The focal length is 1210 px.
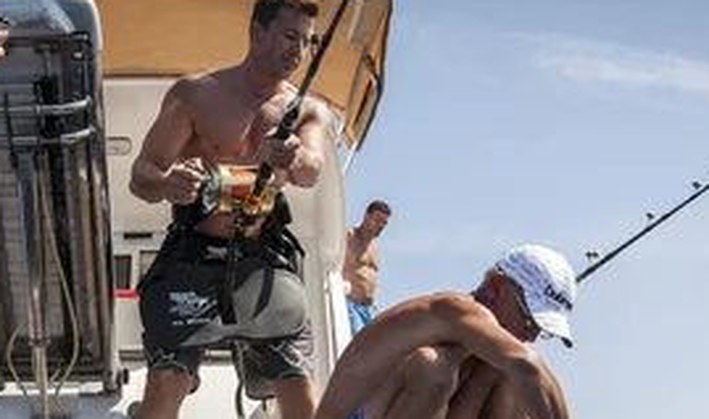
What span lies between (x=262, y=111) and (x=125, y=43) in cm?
164

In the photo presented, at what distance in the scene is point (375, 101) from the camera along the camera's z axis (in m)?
6.81

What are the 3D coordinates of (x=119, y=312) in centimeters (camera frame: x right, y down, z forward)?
(-102, 44, 519)

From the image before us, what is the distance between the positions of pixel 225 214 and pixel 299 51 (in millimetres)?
649

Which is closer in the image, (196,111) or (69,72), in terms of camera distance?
(69,72)

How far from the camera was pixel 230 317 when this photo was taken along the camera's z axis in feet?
13.5

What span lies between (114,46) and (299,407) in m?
2.33

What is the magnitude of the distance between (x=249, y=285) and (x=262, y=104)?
27.1 inches

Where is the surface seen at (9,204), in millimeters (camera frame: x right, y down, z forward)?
(-1143, -25, 3927)

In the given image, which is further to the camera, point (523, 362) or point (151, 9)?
point (151, 9)

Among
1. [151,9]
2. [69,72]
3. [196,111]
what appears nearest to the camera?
[69,72]

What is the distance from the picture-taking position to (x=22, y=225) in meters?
3.95

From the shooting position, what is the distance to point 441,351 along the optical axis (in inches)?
153

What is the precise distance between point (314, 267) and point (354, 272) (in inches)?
137

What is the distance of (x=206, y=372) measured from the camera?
476 cm

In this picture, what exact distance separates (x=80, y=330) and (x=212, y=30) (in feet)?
6.82

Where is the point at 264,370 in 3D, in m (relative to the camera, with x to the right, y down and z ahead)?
(-0.31, 0.57, 4.28)

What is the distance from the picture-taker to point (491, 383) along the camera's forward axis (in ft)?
13.4

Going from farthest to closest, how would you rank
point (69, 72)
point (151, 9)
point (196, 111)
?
point (151, 9)
point (196, 111)
point (69, 72)

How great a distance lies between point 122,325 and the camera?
205 inches

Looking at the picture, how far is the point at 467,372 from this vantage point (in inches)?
161

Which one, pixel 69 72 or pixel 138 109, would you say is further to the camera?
pixel 138 109

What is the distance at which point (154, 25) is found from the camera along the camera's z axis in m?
5.76
